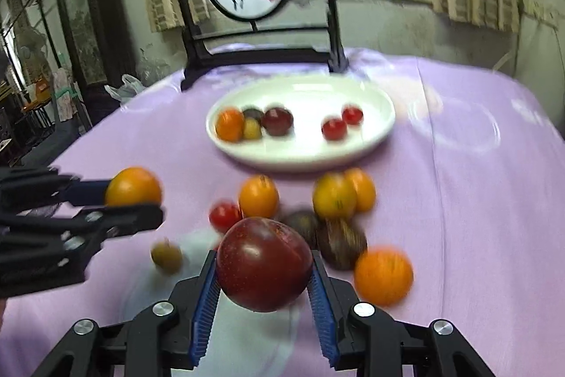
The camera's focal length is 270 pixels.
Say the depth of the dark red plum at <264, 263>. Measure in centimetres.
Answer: 9.7 cm
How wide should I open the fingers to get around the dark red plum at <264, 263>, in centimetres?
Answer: 3.9 cm
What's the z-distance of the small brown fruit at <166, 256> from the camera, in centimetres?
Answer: 22.1 cm
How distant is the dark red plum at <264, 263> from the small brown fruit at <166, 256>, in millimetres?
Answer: 153 mm
